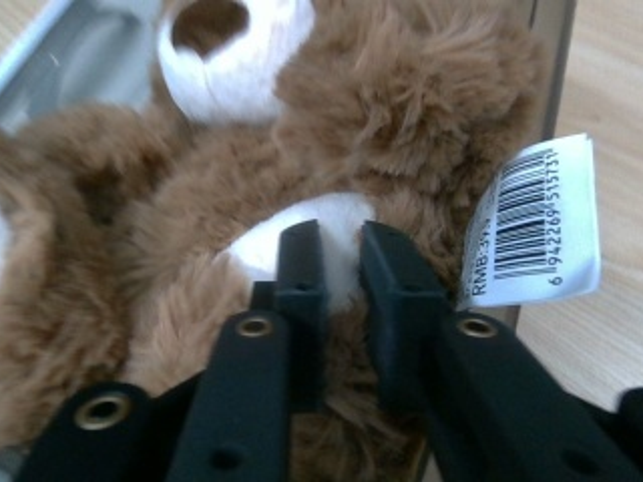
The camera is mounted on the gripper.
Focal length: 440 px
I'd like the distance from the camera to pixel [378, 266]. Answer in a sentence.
In camera coordinates, pixel [378, 266] has a depth of 9.0 cm.
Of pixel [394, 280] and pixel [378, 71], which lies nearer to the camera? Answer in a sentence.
Of pixel [394, 280] and pixel [378, 71], the shallower in depth is pixel [394, 280].
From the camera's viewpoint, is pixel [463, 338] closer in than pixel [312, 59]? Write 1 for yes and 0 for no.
1
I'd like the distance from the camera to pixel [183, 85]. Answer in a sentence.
Pixel [183, 85] lies at roughly 14.1 cm from the camera.
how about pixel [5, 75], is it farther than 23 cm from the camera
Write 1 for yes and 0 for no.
1
